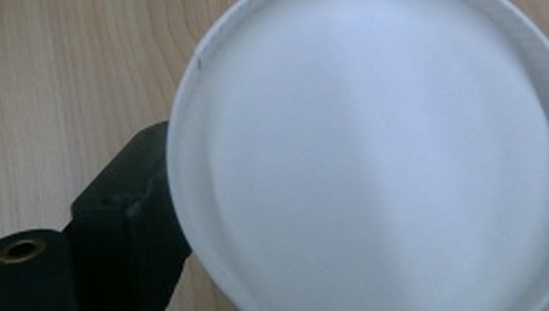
By my estimate, the point at (5, 217) is 0.246 meters from the camera.
Measured from the camera, the point at (25, 113) is 0.258 meters away.
Comparing the point at (115, 303) and the point at (128, 78), the smaller distance from the camera belongs to the point at (115, 303).
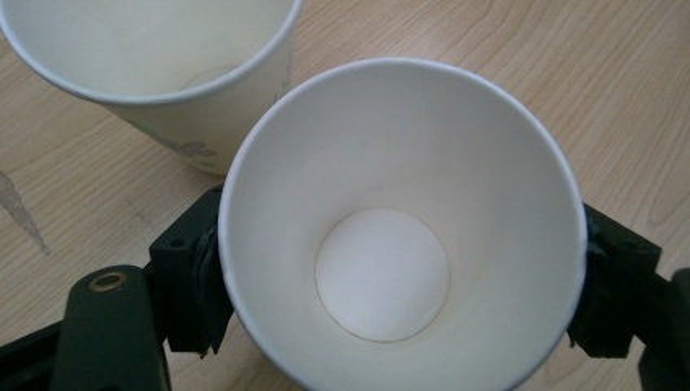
By my estimate, the point at (12, 121) is 0.154 meters from the camera.
Measured from the camera, the point at (119, 160) is 0.153 meters away.
Comparing the white paper cup at (383, 245) and the point at (48, 25), the smaller distance from the camera belongs to the point at (48, 25).
